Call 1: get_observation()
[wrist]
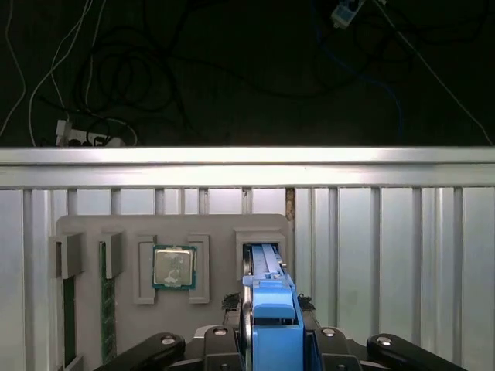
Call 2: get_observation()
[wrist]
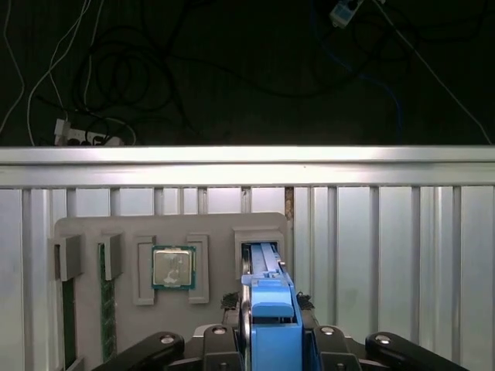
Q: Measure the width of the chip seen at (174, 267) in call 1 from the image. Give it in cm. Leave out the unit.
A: 3.6
